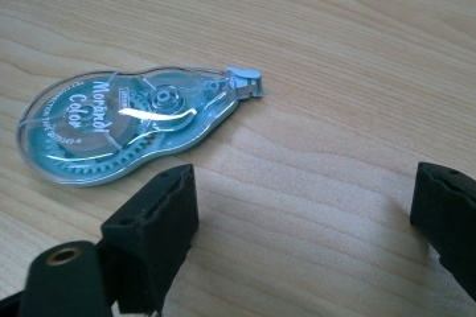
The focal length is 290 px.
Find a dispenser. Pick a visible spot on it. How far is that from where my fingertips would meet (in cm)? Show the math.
Where the fingertips would meet: pixel (302, 175), depth ≈ 11.2 cm
Dispenser: pixel (124, 122), depth ≈ 11.0 cm
Forward = object depth − fingertip depth = 11.0 − 11.2 = -0.2 cm
Right of the fingertips ≈ -6.8 cm
Down from the fingertips ≈ -2.0 cm
Straight-line distance = √(forward² + right² + down²) = √((-0.2)² + (-6.8)² + (-2.0)²) = 7.1 cm
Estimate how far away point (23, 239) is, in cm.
10.1
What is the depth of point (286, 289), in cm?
9.3
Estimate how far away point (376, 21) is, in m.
0.159
